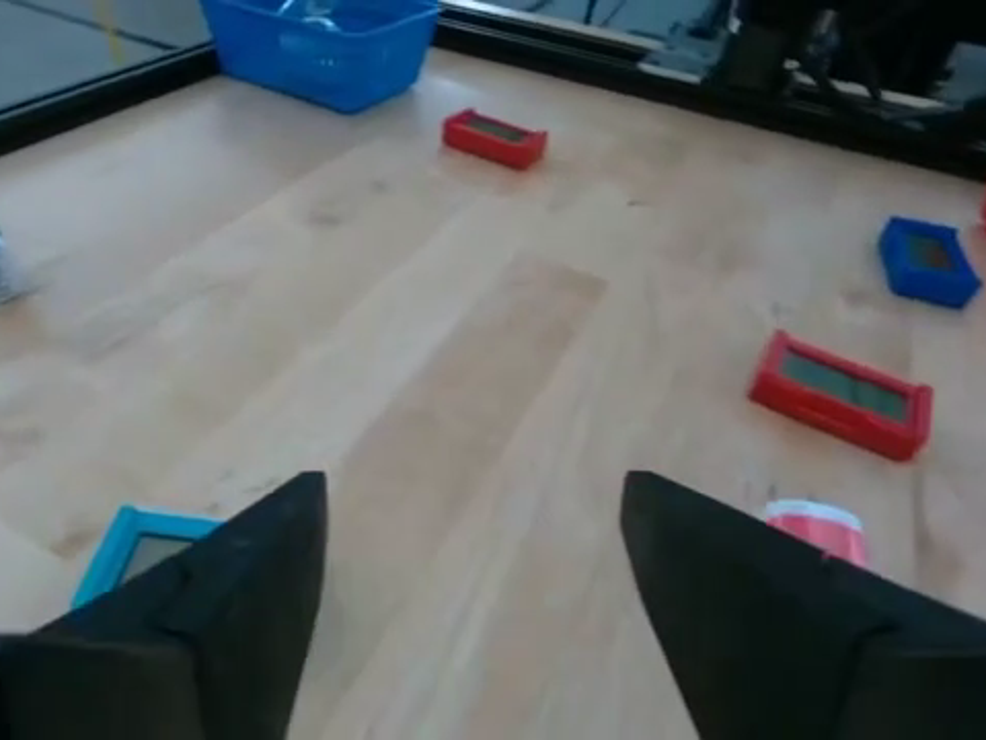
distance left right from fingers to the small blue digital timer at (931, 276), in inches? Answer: 10.1 right
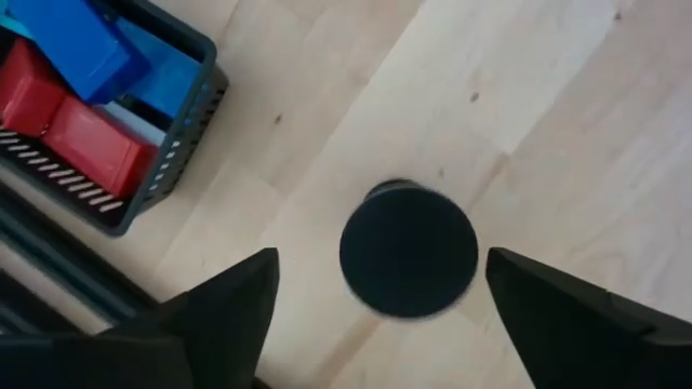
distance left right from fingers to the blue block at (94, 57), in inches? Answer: 5.5 left
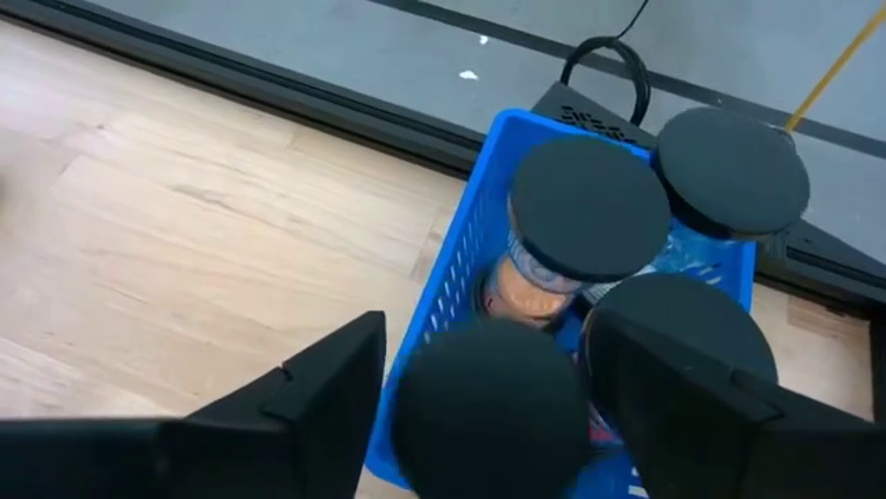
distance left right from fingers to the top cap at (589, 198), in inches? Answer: 1.1 right
